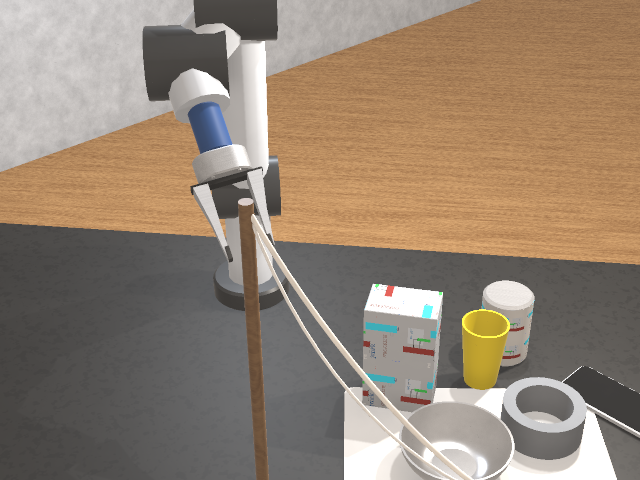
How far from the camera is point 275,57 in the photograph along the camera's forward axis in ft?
13.743

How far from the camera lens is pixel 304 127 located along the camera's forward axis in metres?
3.704

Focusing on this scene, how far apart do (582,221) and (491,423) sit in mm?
1974

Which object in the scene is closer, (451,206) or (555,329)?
(555,329)

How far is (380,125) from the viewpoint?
3.713 meters

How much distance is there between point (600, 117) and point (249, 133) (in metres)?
2.790

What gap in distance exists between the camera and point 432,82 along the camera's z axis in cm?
411.3

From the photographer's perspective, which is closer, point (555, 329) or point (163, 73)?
point (163, 73)

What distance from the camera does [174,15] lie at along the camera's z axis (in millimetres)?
3695

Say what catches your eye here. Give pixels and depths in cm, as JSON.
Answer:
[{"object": "bowl", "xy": [458, 441], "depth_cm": 120.5}, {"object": "can", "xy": [516, 313], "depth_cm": 129.5}]

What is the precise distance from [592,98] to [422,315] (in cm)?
303.3

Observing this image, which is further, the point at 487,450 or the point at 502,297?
the point at 502,297

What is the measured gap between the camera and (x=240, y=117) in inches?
50.18

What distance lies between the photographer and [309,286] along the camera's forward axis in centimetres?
153.6

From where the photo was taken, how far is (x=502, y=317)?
128.3cm

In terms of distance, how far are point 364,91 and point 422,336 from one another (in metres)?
2.946

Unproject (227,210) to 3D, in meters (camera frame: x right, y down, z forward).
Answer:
(-0.142, -0.045, 1.391)

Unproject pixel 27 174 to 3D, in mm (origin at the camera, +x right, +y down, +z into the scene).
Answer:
(-1090, -244, 3368)
